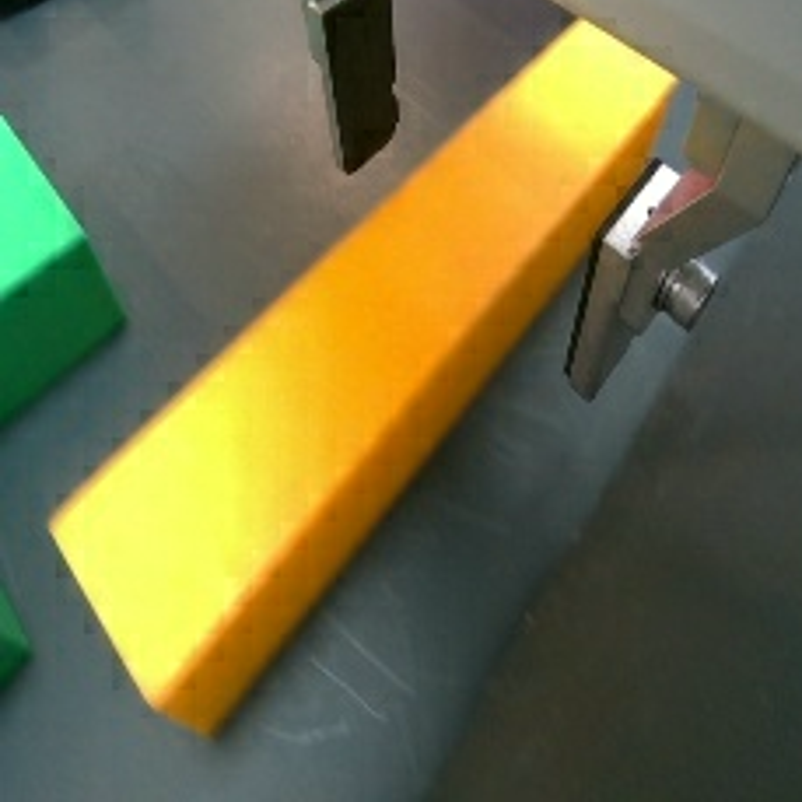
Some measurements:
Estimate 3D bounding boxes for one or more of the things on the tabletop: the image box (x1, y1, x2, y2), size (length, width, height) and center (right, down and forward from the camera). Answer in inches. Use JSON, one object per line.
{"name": "yellow rectangular block", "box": [53, 25, 672, 732], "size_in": [7.5, 1.6, 1.4], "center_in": [0.4, -0.9, 6.2]}

